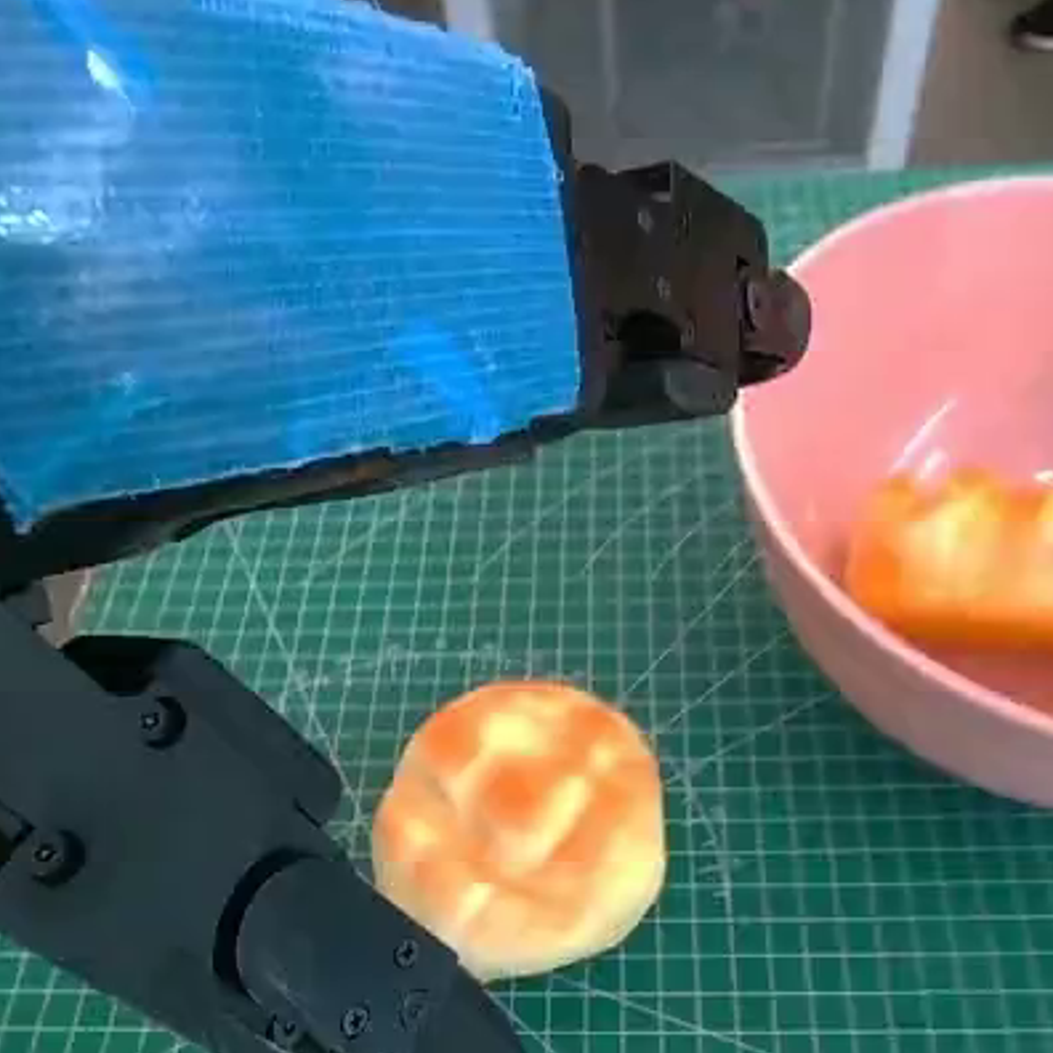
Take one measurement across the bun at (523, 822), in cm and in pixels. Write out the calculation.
Physical size: about 7.5 cm
Opposite edges: (418, 727), (637, 924)
Size in pixels = sqrt((637 - 418)^2 + (924 - 727)^2) = 295 px
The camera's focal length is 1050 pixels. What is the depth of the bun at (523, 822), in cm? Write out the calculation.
Distance = focal length * physical size / size in pixels = 1050 * 7.5 / 295 = 26.7 cm
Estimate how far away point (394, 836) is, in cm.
25.9
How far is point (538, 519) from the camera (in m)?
0.364
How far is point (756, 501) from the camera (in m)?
0.238
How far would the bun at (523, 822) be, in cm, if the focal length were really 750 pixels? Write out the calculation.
Distance = focal length * physical size / size in pixels = 750 * 7.5 / 295 = 19.1 cm
